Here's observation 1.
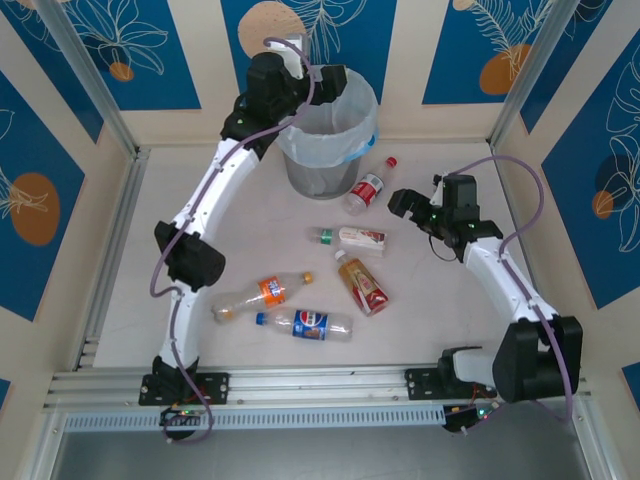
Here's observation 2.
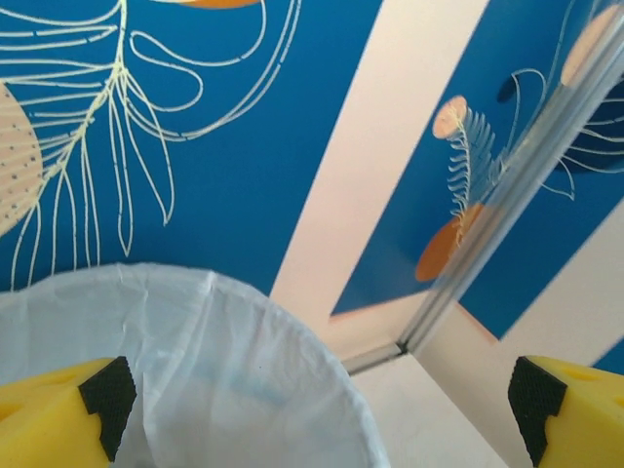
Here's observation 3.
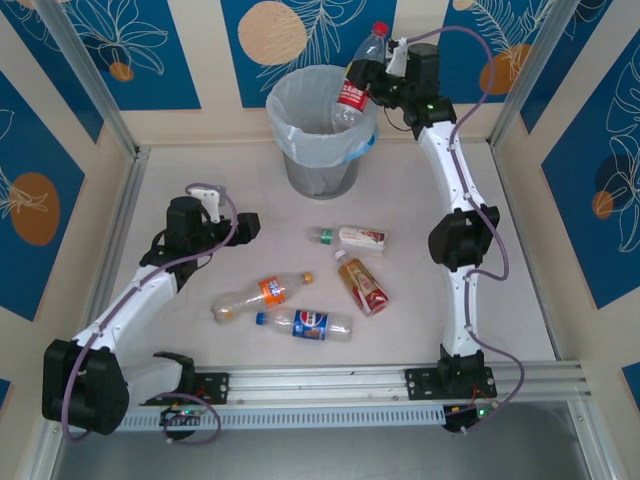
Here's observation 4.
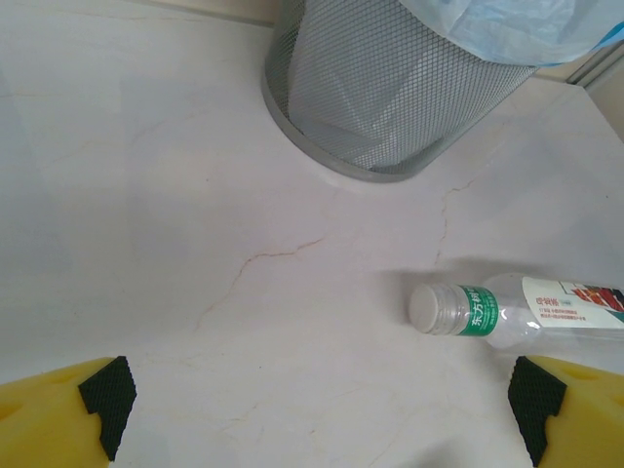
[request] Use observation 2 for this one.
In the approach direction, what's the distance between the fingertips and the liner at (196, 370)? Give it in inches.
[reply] Around 7.0 inches to go.
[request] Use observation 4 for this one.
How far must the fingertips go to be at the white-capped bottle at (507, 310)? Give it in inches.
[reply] I estimate 9.9 inches.
